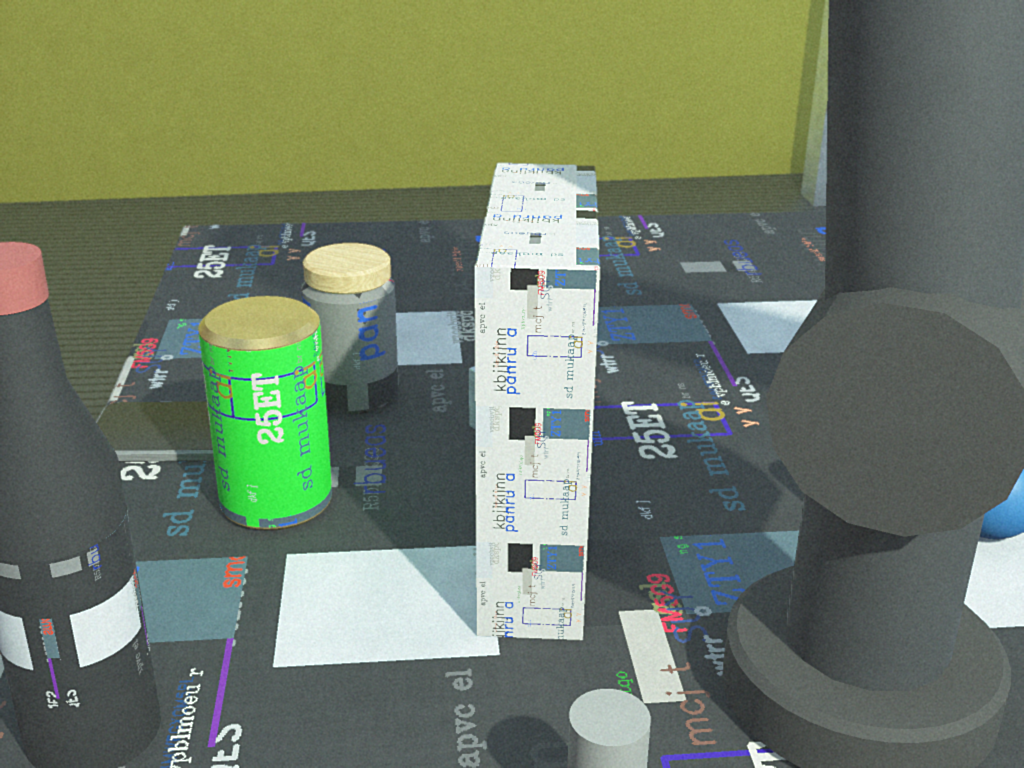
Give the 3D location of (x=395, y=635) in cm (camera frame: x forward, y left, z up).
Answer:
(60.8, 5.9, -12.8)

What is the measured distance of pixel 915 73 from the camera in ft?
1.345

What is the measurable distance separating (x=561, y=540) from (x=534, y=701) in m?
0.077

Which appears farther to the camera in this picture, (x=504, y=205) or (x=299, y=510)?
(x=299, y=510)

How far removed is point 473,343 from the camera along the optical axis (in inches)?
36.01

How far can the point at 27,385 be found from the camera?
450 mm

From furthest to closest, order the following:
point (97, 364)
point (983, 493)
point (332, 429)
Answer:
point (97, 364)
point (332, 429)
point (983, 493)

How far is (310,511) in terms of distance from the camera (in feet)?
2.268

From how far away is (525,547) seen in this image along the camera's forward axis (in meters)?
0.581

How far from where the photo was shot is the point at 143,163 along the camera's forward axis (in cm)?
359.5

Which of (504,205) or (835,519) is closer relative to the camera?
(835,519)

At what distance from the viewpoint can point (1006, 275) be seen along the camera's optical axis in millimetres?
443

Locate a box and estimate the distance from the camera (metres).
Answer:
(535, 398), 0.543 metres

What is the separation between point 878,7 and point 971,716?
0.298 m

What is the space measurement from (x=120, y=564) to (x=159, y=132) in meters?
3.296

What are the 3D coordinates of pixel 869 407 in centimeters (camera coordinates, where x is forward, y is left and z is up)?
(45.1, -13.5, -0.9)

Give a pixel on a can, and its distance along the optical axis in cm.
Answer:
[267,411], 65.0 cm

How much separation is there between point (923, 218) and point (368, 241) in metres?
0.738

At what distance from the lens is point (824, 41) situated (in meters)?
3.472
